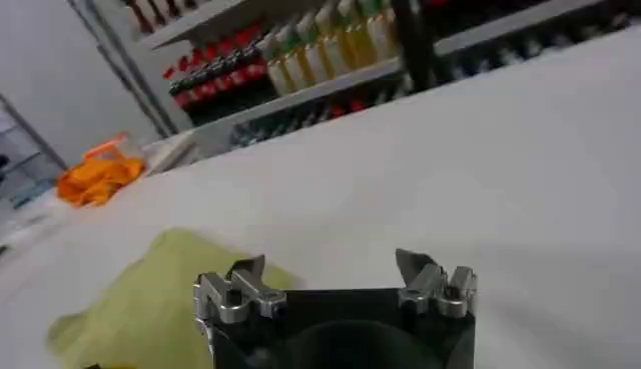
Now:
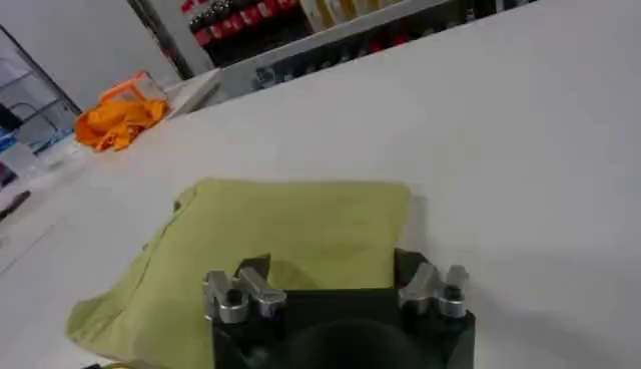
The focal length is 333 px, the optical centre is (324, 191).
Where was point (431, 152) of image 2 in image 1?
[339, 207]
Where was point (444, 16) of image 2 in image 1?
[393, 81]
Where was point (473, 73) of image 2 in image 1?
[379, 144]
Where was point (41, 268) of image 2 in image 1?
[19, 314]
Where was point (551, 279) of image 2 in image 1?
hidden
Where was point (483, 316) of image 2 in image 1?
hidden
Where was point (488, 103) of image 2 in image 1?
[384, 168]
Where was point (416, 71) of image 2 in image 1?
[342, 140]
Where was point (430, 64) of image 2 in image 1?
[353, 135]
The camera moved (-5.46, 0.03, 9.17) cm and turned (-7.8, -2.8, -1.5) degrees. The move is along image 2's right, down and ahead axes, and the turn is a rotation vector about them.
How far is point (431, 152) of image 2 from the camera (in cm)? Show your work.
In image 1: (339, 207)
Lens distortion: small
Corrected for the turn = (339, 207) rotated by (7.8, 2.8, 1.5) degrees = (356, 162)
Disparity in x = 356 - 431 = -75 px
Pixels from centre = 356 - 324 = 32 px
Depth = (focal length * move right - pixels from centre * move ahead) / disparity = (333 * (-5.46) - 32 * 9.17) / (-75) = (-1818.18 - 293.44) / (-75) = -2111.62 / (-75) = 28.2 cm
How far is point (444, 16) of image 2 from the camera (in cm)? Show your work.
In image 1: (393, 81)
Lens distortion: small
Corrected for the turn = (393, 81) rotated by (7.8, 2.8, 1.5) degrees = (418, 29)
Disparity in x = 418 - 444 = -26 px
Pixels from centre = 418 - 324 = 94 px
Depth = (focal length * move right - pixels from centre * move ahead) / disparity = (333 * (-5.46) - 94 * 9.17) / (-26) = (-1818.18 - 861.98) / (-26) = -2680.16 / (-26) = 103.1 cm
